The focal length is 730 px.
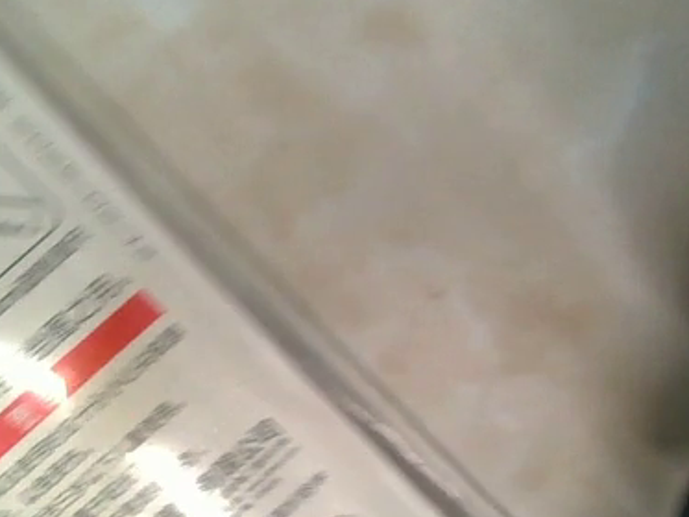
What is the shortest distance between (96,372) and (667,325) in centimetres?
12.5

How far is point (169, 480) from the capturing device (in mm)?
155

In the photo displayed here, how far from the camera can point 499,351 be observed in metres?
0.158

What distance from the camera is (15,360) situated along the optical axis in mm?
150

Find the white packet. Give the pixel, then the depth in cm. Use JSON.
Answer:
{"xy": [113, 471], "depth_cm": 15.4}

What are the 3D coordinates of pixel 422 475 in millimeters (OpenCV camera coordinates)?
(18, 49, 161)

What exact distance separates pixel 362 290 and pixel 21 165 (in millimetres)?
70

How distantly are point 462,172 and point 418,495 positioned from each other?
73 millimetres

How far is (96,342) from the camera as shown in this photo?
0.493 feet

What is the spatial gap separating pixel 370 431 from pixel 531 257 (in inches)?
2.04

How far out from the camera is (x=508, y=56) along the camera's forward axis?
0.150 m

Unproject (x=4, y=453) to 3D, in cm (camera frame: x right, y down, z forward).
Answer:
(-6.9, 4.0, 15.2)

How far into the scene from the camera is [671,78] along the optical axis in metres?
0.153

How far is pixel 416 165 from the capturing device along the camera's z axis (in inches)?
5.96

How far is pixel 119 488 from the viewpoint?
0.155 meters
